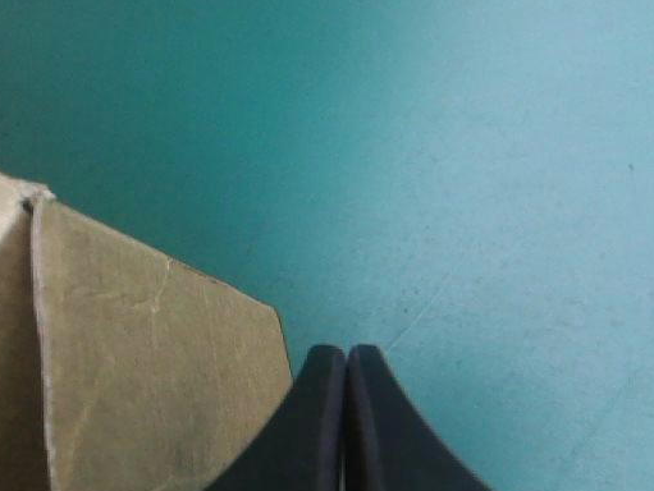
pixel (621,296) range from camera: 267 mm.
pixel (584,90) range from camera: 286 mm.
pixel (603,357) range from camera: 263 mm.
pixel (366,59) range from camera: 306 mm.
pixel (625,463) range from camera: 255 mm.
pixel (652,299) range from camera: 264 mm.
